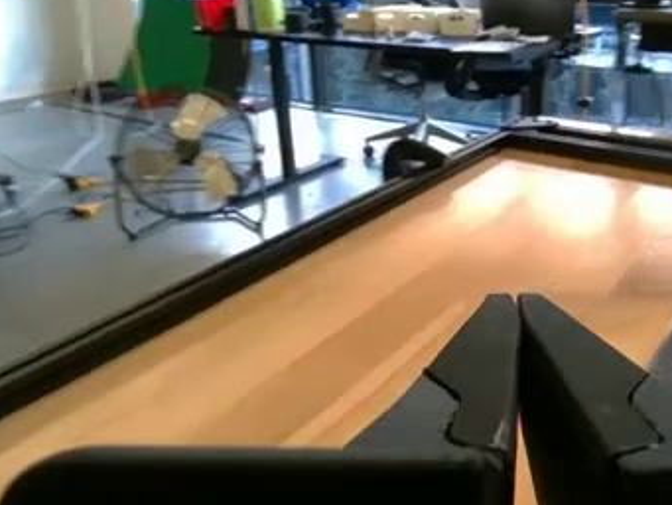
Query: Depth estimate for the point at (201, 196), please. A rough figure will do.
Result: 3.1 m.
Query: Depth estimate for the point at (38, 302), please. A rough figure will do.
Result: 2.5 m.
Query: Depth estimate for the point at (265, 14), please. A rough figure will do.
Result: 2.8 m.
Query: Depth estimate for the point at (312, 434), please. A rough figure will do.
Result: 0.4 m.
